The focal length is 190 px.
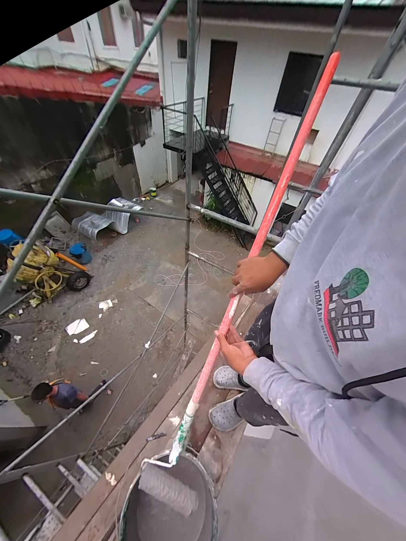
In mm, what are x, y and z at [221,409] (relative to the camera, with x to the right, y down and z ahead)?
(98, 739, 994)

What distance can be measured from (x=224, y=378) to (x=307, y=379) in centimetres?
86.4

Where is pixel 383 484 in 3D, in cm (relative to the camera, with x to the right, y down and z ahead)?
(15.6, 18.6, 16.2)

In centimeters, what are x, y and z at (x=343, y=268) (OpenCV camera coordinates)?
(15.5, -0.2, 20.6)

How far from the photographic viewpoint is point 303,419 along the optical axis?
0.30 metres

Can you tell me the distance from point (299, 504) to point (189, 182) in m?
1.99

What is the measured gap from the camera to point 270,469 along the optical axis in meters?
1.37

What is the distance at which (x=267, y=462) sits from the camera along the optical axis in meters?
1.44

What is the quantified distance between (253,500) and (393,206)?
6.916 feet

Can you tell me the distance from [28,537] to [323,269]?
276.3 cm

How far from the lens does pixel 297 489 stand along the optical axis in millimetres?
1018

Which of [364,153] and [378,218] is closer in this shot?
[378,218]

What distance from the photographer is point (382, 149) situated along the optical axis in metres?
0.19

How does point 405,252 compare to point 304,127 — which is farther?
point 304,127

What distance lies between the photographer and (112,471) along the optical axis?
1114 mm

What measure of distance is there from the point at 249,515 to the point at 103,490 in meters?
0.99

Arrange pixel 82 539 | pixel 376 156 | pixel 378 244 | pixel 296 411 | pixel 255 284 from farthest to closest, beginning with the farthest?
pixel 82 539 > pixel 255 284 > pixel 296 411 > pixel 376 156 > pixel 378 244

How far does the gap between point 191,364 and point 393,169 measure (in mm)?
1622

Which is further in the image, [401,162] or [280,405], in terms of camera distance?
[280,405]

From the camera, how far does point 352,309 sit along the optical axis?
178 mm

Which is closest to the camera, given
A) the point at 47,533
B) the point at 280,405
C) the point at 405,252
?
the point at 405,252

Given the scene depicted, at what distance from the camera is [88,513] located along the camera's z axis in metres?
1.01

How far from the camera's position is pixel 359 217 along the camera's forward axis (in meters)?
0.20
